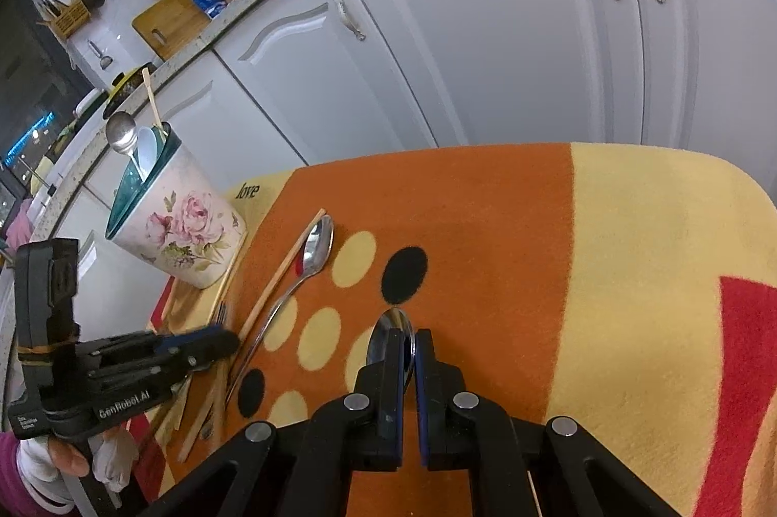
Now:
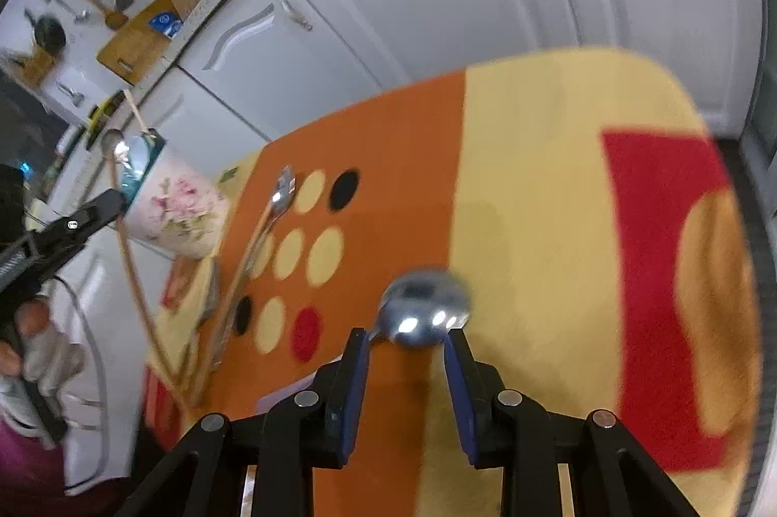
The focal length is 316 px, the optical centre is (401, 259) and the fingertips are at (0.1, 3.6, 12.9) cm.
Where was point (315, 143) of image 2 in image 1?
[364, 189]
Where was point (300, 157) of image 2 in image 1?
[341, 203]
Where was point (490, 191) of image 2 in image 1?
[600, 331]
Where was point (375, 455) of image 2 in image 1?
out of view
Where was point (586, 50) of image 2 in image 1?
[697, 156]
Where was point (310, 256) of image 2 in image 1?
[350, 356]
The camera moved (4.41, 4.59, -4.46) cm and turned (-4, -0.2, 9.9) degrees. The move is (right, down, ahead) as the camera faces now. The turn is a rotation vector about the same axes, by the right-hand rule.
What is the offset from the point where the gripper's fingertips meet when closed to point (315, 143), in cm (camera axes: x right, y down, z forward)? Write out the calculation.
Same point in image 1: (364, 189)
Lens distortion: too large to triangulate
Depth by eye ≈ 27.9 cm
Right of the camera ≈ -8.1 cm
Down from the camera ≈ -11.1 cm
Offset = (right, down, depth) - fingertips = (-8.1, -11.1, 27.9) - (0.1, 3.6, 12.9) = (-8.2, -14.7, 15.0) cm
Between the fingers? no
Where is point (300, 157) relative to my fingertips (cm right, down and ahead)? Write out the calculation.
Same point in image 1: (341, 203)
Lens distortion: too large to triangulate
Depth by eye ≈ 28.3 cm
Right of the camera ≈ -9.8 cm
Down from the camera ≈ -9.8 cm
Offset = (right, down, depth) - fingertips = (-9.8, -9.8, 28.3) - (0.1, 3.6, 12.9) = (-9.9, -13.4, 15.4) cm
Between the fingers? no
